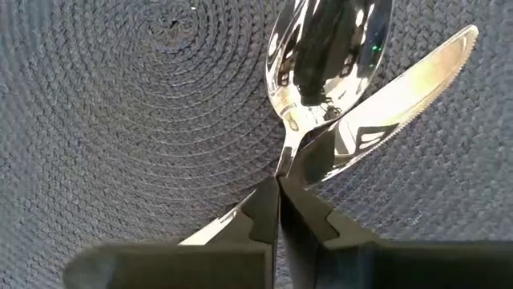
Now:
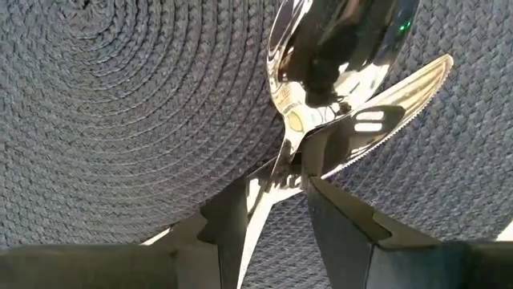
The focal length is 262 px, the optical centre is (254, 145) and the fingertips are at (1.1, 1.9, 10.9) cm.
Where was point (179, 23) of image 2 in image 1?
[253, 46]
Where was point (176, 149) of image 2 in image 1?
[235, 157]
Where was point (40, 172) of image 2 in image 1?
[105, 169]
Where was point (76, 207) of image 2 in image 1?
[132, 204]
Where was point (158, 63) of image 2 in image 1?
[229, 79]
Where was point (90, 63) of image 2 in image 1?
[168, 74]
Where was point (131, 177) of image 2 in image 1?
[188, 179]
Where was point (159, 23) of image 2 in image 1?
[236, 44]
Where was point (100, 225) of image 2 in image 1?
[152, 223]
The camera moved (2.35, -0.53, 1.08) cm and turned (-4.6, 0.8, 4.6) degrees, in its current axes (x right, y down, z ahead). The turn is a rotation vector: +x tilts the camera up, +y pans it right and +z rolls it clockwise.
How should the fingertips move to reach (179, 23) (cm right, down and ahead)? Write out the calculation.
Match in image 1: (253, 46)
Lens distortion: small
With the camera's turn undone = (253, 46) rotated by (4.6, -0.8, -4.6) degrees = (240, 22)
Parallax in x = 240 - 179 = 61 px
Pixels from centre = 240 - 254 = -14 px
Depth = (focal length * move right - pixels from centre * move ahead) / parallax = (262 * 2.35 - (-14) * 1.08) / 61 = (615.7 - (-15.12)) / 61 = 630.82 / 61 = 10.3 cm
Right of the camera = (x - centre x) * depth / focal length = (179 - 254) * 10.3 / 262 = -2.9 cm
Down from the camera = (y - centre y) * depth / focal length = (23 - 145) * 10.3 / 262 = -4.8 cm
Offset = (right, down, depth) - fingertips = (-2.9, -4.8, 10.3) - (1.1, 1.9, 10.9) = (-4.0, -6.7, -0.6) cm
Would the fingertips close on that exact spot? no
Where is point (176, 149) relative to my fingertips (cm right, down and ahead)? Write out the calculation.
Match in image 1: (235, 157)
Lens distortion: small
With the camera's turn undone = (235, 157) rotated by (4.6, -0.8, -4.6) degrees = (232, 138)
Parallax in x = 232 - 176 = 56 px
Pixels from centre = 232 - 254 = -22 px
Depth = (focal length * move right - pixels from centre * move ahead) / parallax = (262 * 2.35 - (-22) * 1.08) / 56 = (615.7 - (-23.76)) / 56 = 639.46 / 56 = 11.4 cm
Right of the camera = (x - centre x) * depth / focal length = (176 - 254) * 11.4 / 262 = -3.4 cm
Down from the camera = (y - centre y) * depth / focal length = (149 - 145) * 11.4 / 262 = 0.2 cm
Offset = (right, down, depth) - fingertips = (-3.4, 0.2, 11.4) - (1.1, 1.9, 10.9) = (-4.5, -1.7, 0.5) cm
Would the fingertips close on that exact spot? maybe
